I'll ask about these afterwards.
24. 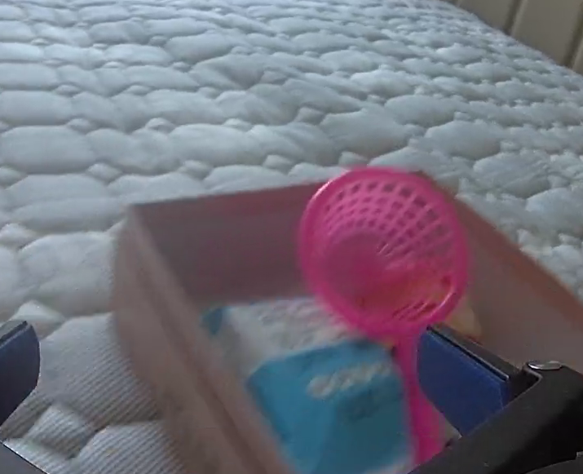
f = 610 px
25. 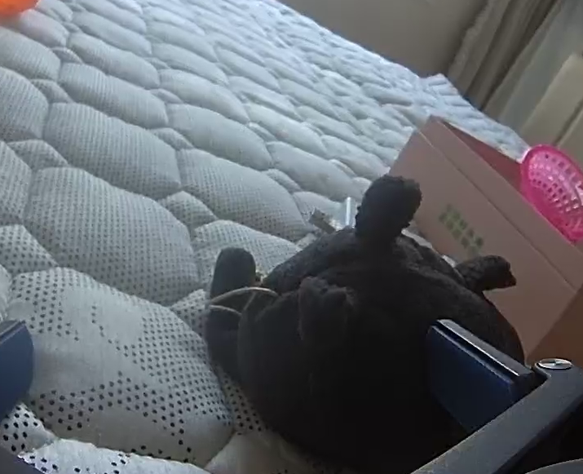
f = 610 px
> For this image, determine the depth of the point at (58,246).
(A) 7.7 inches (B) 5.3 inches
A
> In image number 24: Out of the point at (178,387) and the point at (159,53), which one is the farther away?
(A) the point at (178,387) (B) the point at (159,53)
B
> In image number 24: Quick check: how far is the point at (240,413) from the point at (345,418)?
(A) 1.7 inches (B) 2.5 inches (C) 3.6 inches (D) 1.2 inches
A
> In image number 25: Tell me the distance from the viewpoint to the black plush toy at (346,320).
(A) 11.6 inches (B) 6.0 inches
B
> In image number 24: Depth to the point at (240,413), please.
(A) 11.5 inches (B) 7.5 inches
B
